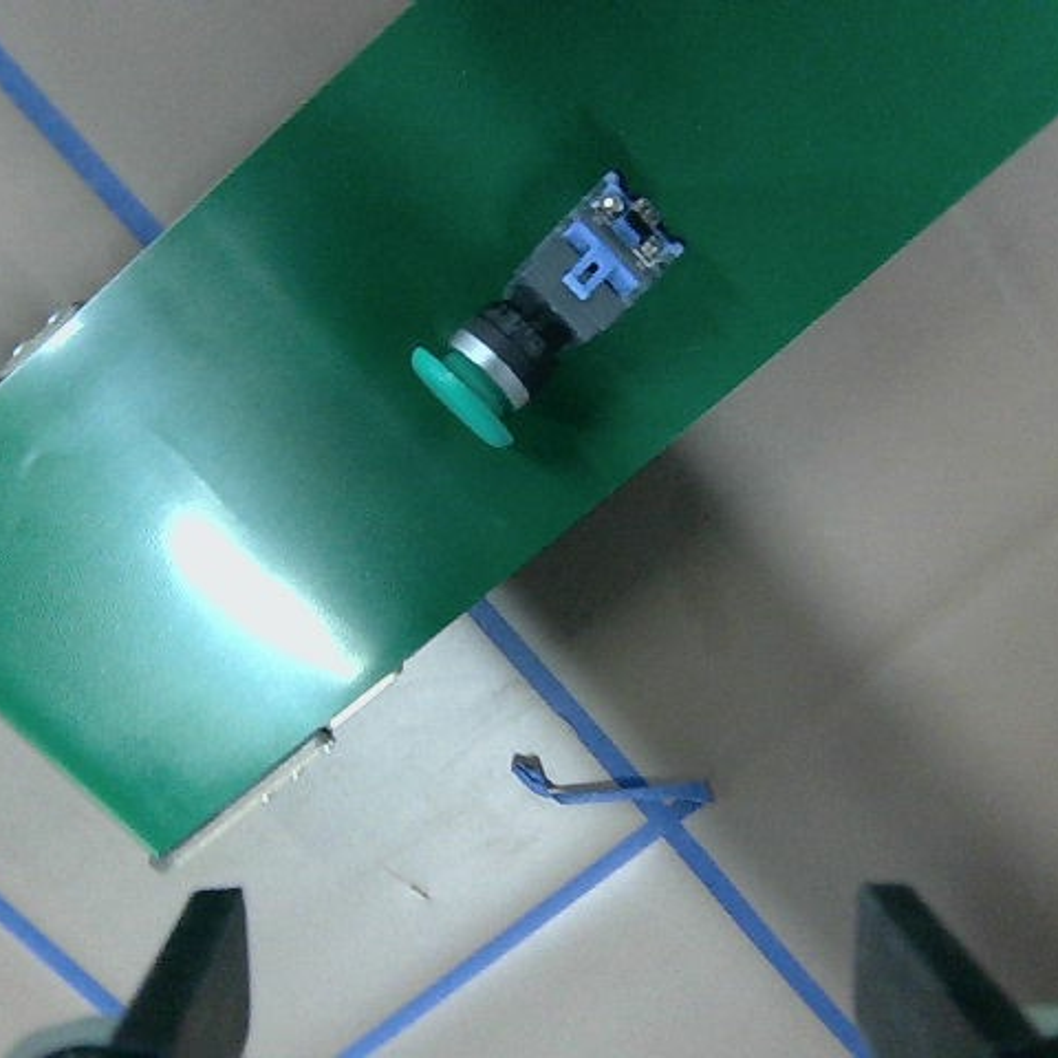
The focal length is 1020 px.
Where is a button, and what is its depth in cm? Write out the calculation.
Pixel: (549, 331)
Edge pixels: (449, 409), (653, 205)
Apparent size = √((653 − 449)² + (409 − 205)²) = 288 px
Real size ≈ 8.7 cm
Depth = focal length × real size ÷ apparent size = 1020 × 8.7 ÷ 288 = 30.8 cm
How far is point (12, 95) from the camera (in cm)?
35.6
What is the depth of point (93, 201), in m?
0.367
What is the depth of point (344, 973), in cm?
45.4
